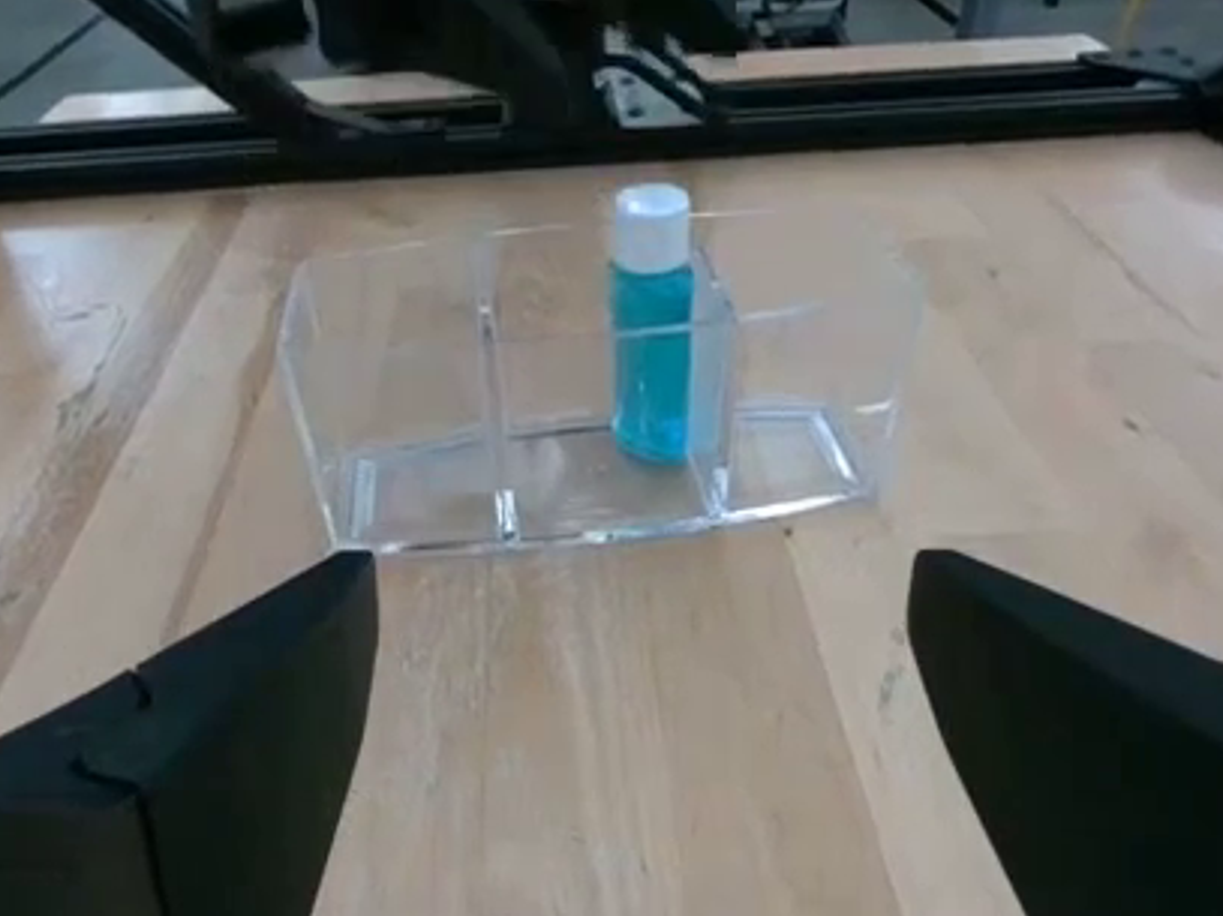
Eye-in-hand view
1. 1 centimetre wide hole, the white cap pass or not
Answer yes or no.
No
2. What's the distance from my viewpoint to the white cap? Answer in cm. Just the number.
28.4
